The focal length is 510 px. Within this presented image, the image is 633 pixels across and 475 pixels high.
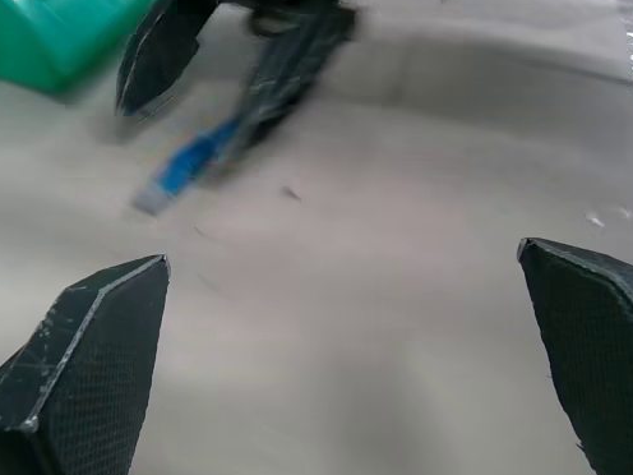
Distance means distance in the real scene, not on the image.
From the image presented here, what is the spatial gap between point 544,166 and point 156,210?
15.5 centimetres

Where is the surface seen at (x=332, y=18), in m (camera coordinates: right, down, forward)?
(0.006, -0.087, 0.200)

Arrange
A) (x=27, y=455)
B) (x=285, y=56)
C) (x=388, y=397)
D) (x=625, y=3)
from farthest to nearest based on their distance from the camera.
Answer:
1. (x=625, y=3)
2. (x=285, y=56)
3. (x=388, y=397)
4. (x=27, y=455)

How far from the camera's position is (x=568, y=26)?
296 mm

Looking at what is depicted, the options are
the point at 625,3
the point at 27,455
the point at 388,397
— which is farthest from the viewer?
the point at 625,3

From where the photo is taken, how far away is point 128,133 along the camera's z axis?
0.672ft

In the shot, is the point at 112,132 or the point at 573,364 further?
the point at 112,132

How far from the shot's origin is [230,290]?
0.158 metres

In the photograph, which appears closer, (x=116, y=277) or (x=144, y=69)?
(x=116, y=277)

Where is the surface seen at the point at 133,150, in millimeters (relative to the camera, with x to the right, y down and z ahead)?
(-73, -35, 199)

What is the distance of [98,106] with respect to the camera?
8.52 inches

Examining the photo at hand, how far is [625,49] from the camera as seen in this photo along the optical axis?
28.5 cm

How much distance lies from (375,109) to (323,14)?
4.5cm

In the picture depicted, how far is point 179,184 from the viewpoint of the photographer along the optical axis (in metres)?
0.188

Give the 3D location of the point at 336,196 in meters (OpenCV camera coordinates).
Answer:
(0.007, -0.015, 0.188)

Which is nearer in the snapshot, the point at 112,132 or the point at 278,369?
the point at 278,369

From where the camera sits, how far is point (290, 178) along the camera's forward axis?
19.2 cm

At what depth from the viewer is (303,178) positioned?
0.192m

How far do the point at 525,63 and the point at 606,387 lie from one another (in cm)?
22.9

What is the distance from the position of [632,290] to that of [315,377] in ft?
0.279

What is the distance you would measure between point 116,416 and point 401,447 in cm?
7.4

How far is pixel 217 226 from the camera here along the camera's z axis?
176 mm

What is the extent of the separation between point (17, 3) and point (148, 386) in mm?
188
